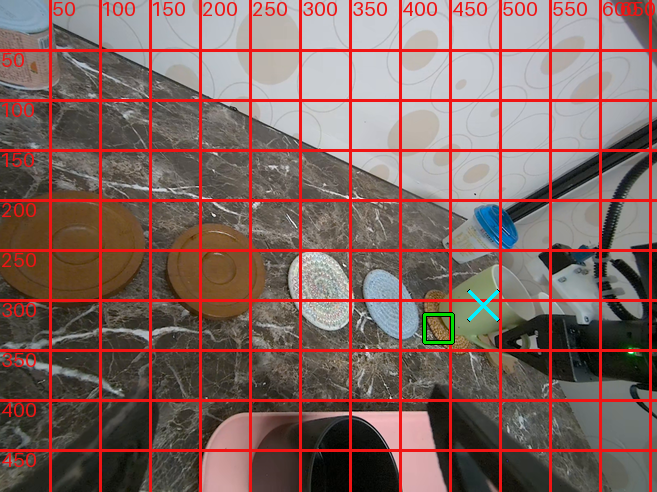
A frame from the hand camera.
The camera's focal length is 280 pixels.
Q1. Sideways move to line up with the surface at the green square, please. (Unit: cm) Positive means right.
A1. +24.2

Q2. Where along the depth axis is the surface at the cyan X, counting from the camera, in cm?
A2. 39.6

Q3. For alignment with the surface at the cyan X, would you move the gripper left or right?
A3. right

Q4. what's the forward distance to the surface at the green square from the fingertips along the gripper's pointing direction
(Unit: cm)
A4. 28.9

